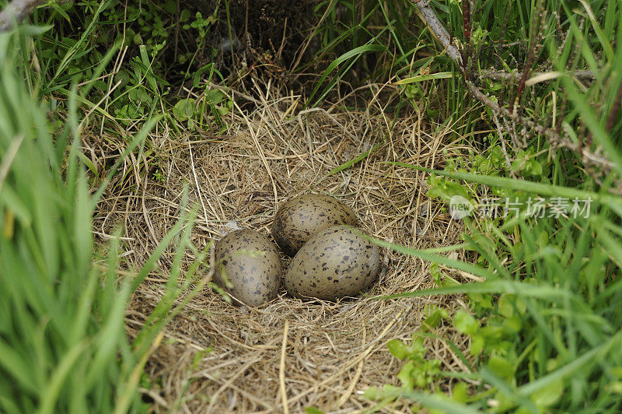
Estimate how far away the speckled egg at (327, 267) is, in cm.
81.7
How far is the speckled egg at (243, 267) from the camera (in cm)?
82.1
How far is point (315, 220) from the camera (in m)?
0.852
